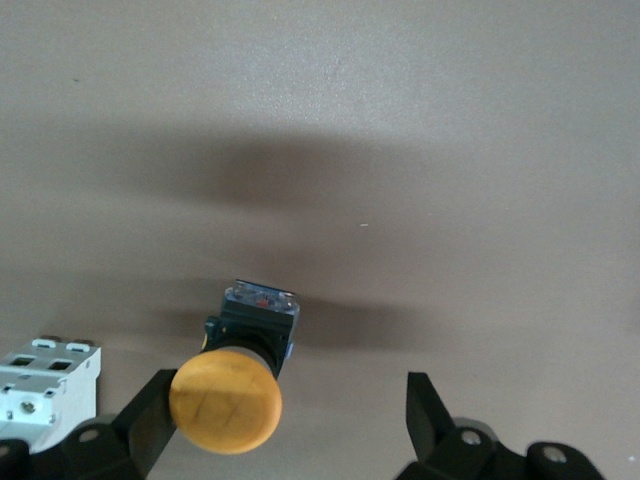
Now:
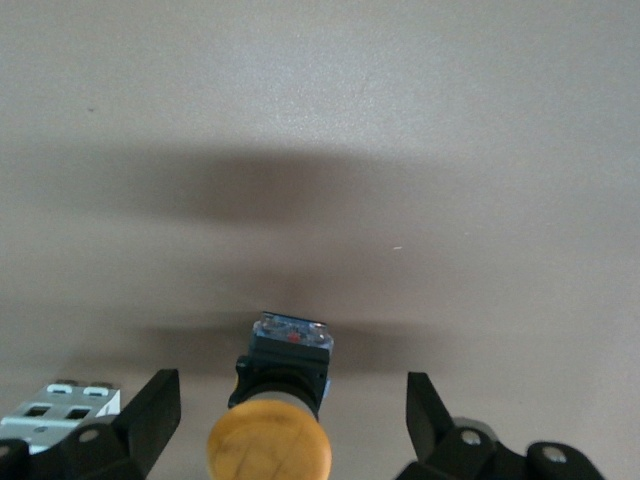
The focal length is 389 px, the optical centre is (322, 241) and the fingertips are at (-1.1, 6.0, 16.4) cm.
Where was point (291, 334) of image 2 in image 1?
[260, 300]
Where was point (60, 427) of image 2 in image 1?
[42, 376]
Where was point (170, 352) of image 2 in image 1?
[149, 314]
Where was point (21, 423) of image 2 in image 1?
[6, 371]
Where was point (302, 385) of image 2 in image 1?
[264, 344]
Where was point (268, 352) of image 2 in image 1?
[237, 315]
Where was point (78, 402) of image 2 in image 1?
[61, 356]
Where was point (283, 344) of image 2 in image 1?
[251, 308]
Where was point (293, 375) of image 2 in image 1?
[257, 335]
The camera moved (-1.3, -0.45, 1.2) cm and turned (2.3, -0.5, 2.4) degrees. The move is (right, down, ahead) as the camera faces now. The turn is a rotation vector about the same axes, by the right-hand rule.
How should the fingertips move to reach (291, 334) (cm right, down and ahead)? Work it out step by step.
In image 1: (260, 300)
Lens distortion: small
With the camera's turn undone = (260, 300) rotated by (-2.3, 0.5, -2.4) degrees = (266, 318)
Parallax in x = 266 - 291 = -25 px
Pixels from centre = 266 - 322 = -56 px
Depth = (focal length × move right - pixels from centre × move ahead) / parallax = (389 × (-1.3) - (-56) × 1.2) / (-25) = (-505.7 - (-67.2)) / (-25) = -438.5 / (-25) = 17.5 cm
Right of the camera = (x - centre x) × depth / focal length = (291 - 322) × 17.5 / 389 = -1.4 cm
Down from the camera = (y - centre y) × depth / focal length = (334 - 241) × 17.5 / 389 = 4.2 cm
Offset = (right, down, depth) - fingertips = (-1.4, 4.2, 17.5) - (-1.1, 6.0, 16.4) = (-0.3, -1.8, 1.1) cm
Is that point where the fingertips would close? maybe
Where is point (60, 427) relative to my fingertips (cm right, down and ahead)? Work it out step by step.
In image 1: (42, 376)
Lens distortion: small
With the camera's turn undone = (42, 376) rotated by (-2.3, 0.5, -2.4) degrees = (49, 405)
Parallax in y = 405 - 427 = -22 px
Pixels from centre = 405 - 241 = 164 px
Depth = (focal length × move down - pixels from centre × move ahead) / parallax = (389 × (-0.45) - 164 × 1.2) / (-22) = (-175.05 - 196.8) / (-22) = -371.85 / (-22) = 16.9 cm
Right of the camera ≈ -11.6 cm
Down from the camera ≈ 8.2 cm
Offset = (right, down, depth) - fingertips = (-11.6, 8.2, 16.9) - (-1.1, 6.0, 16.4) = (-10.5, 2.2, 0.5) cm
Is that point where the fingertips would close? no
